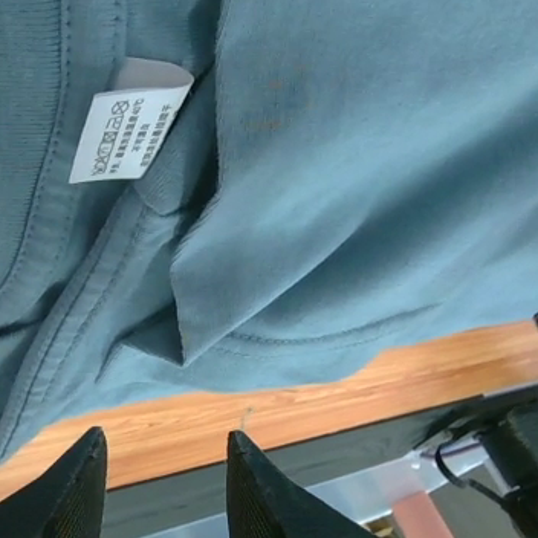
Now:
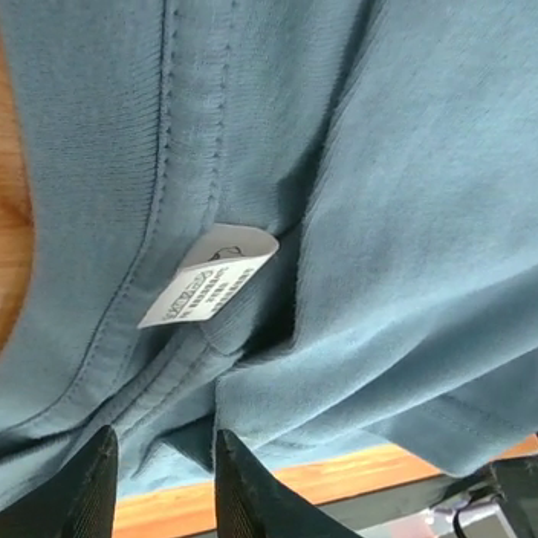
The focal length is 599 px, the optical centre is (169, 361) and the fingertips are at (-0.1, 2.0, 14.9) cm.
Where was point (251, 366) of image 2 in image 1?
[197, 242]
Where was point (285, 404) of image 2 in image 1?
[241, 292]
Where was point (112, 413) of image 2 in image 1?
[64, 304]
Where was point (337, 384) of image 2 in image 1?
[283, 262]
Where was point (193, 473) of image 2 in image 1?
[158, 378]
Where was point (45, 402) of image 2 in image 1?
out of view
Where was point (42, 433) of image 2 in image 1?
out of view
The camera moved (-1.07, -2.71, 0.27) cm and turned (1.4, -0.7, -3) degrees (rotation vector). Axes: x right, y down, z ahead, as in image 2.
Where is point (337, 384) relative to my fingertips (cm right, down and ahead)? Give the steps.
Match in image 1: (283, 262)
Lens distortion: small
With the camera's turn undone = (283, 262) rotated by (-1.4, 0.7, 3) degrees = (295, 283)
Parallax in y = 283 − 384 = -101 px
Pixels from centre = 283 − 361 = -78 px
Depth = (focal length × move down − pixels from centre × move ahead) / parallax = (599 × (-2.71) − (-78) × 0.27) / (-101) = (-1623.29 − (-21.06)) / (-101) = -1602.23 / (-101) = 15.9 cm
Right of the camera = (x − centre x) × depth / focal length = (337 − 169) × 15.9 / 599 = 4.5 cm
Down from the camera = (y − centre y) × depth / focal length = (384 − 361) × 15.9 / 599 = 0.6 cm
Offset = (right, down, depth) − fingertips = (4.5, 0.6, 15.9) − (-0.1, 2.0, 14.9) = (4.6, -1.4, 1.0) cm
Between the fingers? no
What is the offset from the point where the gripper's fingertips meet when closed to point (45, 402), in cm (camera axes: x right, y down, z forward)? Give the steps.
Match in image 1: out of view, so can't triangulate
Depth ≈ 13.9 cm
Right of the camera = (x − centre x) × depth / focal length = (45 − 169) × 13.9 / 599 = -2.9 cm
Down from the camera = (y − centre y) × depth / focal length = (402 − 361) × 13.9 / 599 = 1.0 cm
Offset = (right, down, depth) − fingertips = (-2.9, 1.0, 13.9) − (-0.1, 2.0, 14.9) = (-2.8, -1.0, -1.0) cm
Between the fingers? maybe
